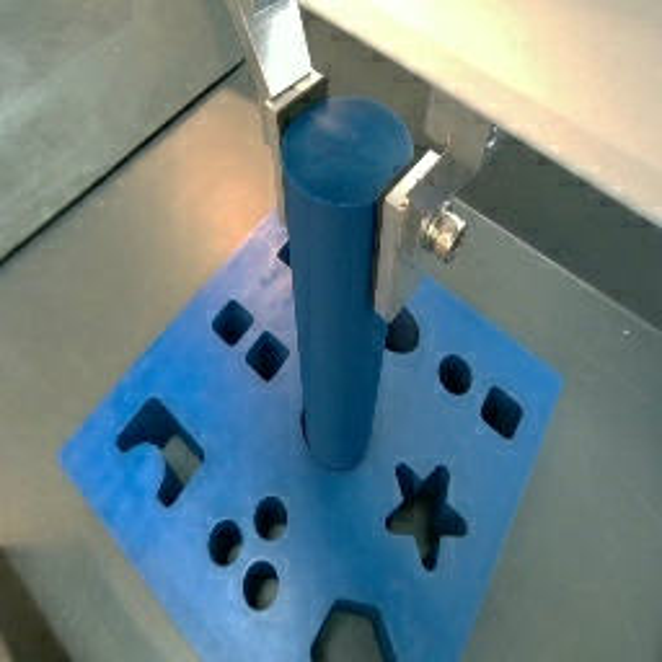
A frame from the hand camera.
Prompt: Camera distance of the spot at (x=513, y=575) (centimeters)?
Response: Estimated at 25.7 centimeters.

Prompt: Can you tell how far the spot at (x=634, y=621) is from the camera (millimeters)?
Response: 247 millimeters from the camera.

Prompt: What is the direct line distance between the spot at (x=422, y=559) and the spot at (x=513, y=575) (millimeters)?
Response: Around 65 millimeters.

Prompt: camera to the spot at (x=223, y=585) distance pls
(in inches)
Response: It's about 8.3 inches away.

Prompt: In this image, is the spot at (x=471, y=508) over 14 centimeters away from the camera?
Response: yes

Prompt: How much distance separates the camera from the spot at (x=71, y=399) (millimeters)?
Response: The camera is 306 millimeters from the spot at (x=71, y=399).

